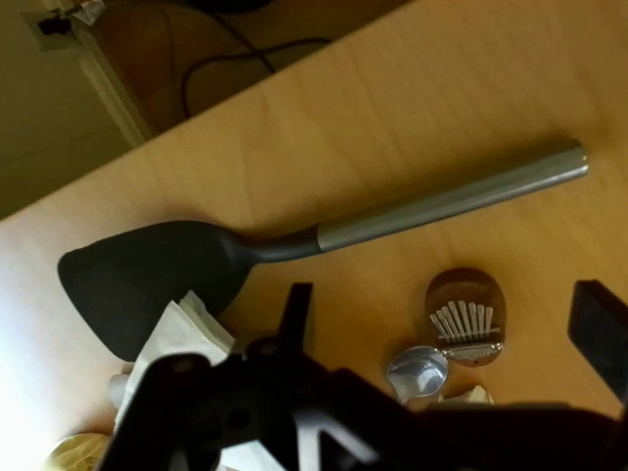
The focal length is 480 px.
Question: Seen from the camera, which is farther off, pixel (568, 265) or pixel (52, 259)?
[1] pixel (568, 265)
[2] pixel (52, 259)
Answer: 2

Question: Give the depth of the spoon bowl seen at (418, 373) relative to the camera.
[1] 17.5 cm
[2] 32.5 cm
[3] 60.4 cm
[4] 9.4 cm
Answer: 2

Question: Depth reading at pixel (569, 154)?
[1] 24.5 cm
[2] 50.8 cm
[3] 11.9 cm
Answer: 1

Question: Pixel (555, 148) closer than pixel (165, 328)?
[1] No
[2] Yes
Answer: 2

